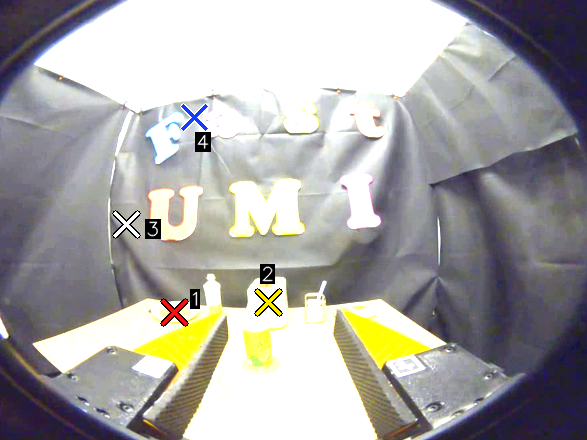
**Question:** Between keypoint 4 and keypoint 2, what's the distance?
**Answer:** Around 122.8 centimetres.

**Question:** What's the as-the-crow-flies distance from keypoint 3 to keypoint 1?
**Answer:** Around 64.7 centimetres.

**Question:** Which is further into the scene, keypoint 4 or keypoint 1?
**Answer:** Keypoint 4.

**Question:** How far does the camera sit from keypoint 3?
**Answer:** Around 91.6 centimetres.

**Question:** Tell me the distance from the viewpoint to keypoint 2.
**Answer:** Around 63.5 centimetres.

